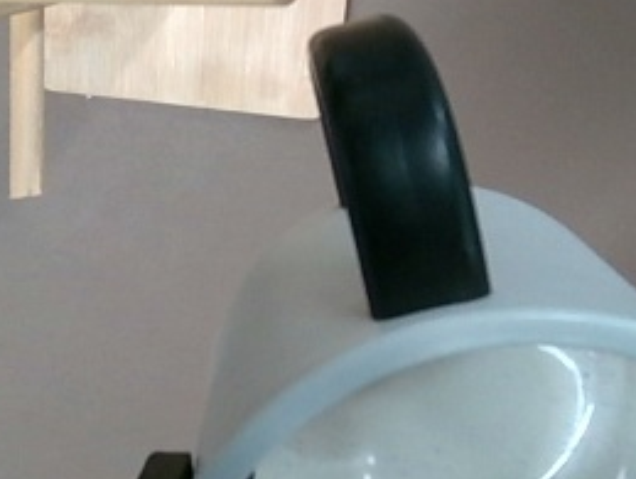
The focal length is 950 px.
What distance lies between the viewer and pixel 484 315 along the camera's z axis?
11.7 cm

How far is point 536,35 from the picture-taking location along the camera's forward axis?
18.51 inches

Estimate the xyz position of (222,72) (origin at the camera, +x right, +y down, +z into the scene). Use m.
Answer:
(-0.049, -0.085, 0.478)

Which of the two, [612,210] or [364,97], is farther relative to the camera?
[612,210]

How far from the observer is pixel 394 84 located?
0.386 feet

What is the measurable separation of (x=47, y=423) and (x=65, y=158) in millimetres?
164

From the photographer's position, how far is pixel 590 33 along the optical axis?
0.468 metres

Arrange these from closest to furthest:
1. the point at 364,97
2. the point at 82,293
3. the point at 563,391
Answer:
1. the point at 364,97
2. the point at 563,391
3. the point at 82,293

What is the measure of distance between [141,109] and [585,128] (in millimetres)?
228

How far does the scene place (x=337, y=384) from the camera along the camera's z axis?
11.9 cm

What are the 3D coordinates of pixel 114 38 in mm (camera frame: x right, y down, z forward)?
(-105, -103, 477)

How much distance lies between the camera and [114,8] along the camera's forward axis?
1.545 feet

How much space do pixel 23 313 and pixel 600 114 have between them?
1.093 feet

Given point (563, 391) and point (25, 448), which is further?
point (25, 448)

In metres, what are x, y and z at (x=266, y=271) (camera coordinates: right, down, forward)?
(-0.009, 0.005, 0.166)

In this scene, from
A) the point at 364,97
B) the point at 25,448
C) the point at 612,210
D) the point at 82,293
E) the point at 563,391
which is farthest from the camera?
the point at 25,448

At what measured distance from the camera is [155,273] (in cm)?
52.7

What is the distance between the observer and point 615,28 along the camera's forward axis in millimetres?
466

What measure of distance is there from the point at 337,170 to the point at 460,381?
0.304ft

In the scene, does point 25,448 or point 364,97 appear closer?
point 364,97

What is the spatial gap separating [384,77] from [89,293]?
442mm

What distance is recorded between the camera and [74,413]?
0.560 metres
